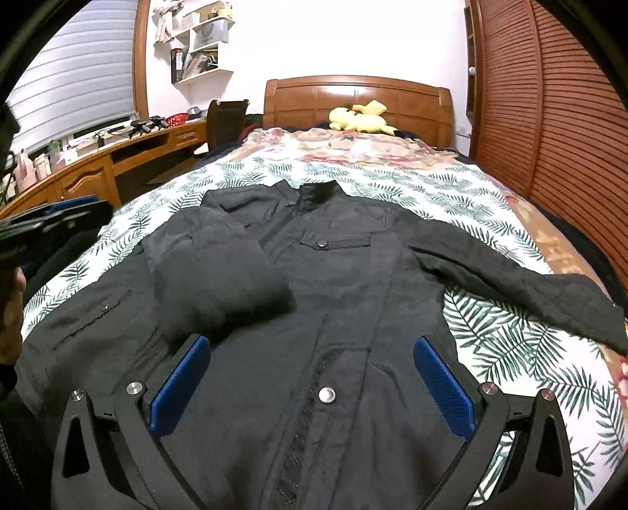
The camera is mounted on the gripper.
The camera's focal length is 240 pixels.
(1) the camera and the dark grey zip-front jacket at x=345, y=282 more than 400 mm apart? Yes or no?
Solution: no
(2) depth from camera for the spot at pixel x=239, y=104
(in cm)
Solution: Roughly 125 cm from the viewpoint.
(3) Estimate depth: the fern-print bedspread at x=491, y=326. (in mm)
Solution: Close to 235 mm.
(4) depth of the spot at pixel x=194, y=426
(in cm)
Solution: Somewhere near 14 cm.
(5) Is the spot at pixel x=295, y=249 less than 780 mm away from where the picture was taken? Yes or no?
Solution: yes
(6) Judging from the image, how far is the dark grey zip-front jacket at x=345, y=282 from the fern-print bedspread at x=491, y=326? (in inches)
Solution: It comes to 8 in.
